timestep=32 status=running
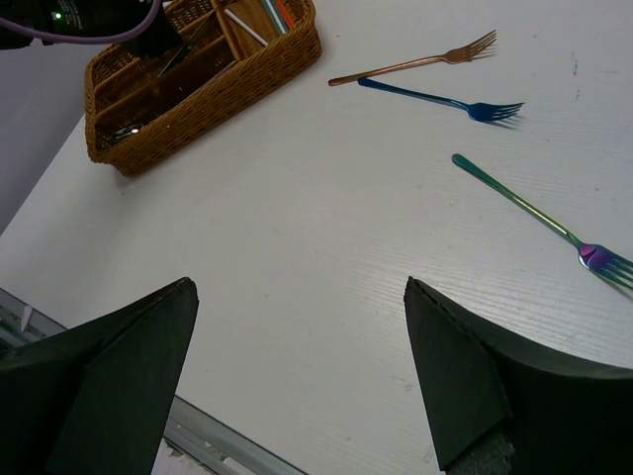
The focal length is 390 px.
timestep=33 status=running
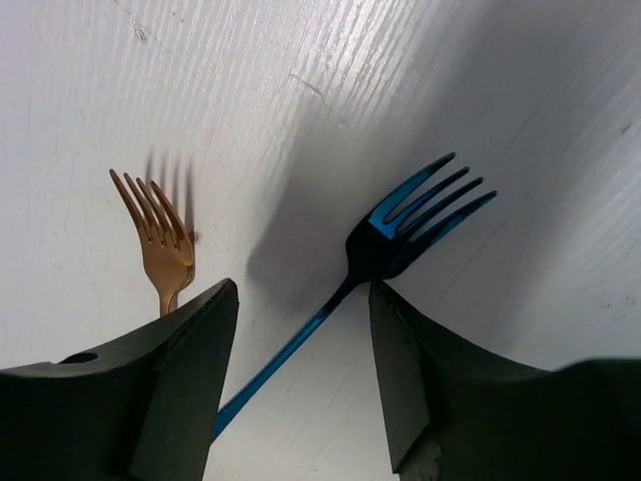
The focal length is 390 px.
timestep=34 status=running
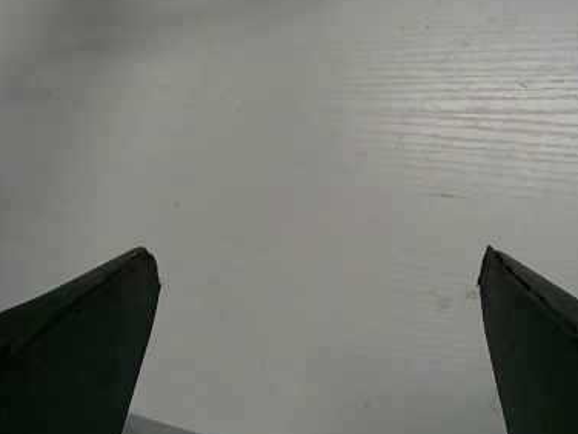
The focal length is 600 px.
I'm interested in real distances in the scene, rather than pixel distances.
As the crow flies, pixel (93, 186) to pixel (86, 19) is 5 inches.
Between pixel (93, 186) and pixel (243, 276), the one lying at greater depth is pixel (93, 186).
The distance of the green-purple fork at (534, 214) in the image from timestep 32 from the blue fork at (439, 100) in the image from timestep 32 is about 7 inches.
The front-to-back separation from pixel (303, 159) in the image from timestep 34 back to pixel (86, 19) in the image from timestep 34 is 3 inches.
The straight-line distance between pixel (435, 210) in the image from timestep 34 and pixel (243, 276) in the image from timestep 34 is 5 inches.
